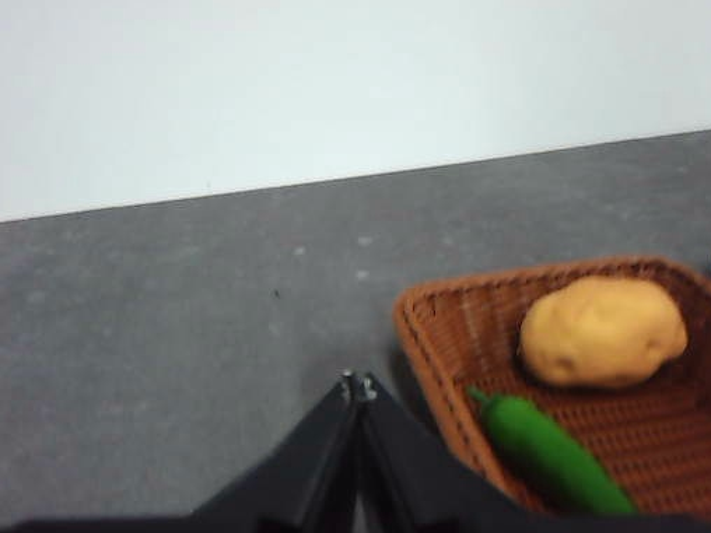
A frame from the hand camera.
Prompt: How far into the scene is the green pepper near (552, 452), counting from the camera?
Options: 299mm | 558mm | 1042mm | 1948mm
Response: 299mm

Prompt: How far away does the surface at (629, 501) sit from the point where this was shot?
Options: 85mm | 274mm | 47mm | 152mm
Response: 274mm

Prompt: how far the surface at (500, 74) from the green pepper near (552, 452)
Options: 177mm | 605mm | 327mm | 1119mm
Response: 605mm

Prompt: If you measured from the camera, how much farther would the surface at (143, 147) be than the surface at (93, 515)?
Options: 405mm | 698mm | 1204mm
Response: 405mm

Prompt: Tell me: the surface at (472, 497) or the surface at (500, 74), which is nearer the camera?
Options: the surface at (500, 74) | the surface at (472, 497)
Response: the surface at (472, 497)

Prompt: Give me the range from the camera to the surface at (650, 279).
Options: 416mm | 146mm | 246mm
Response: 416mm

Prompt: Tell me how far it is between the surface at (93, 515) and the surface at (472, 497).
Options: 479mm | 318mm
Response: 318mm

